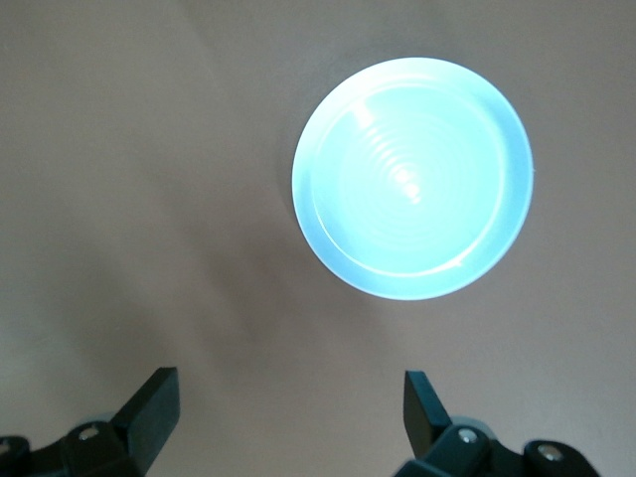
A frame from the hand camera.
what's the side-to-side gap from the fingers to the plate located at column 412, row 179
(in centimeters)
8.6 centimeters to the right.

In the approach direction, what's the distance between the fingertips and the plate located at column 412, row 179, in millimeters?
Approx. 155 millimeters.

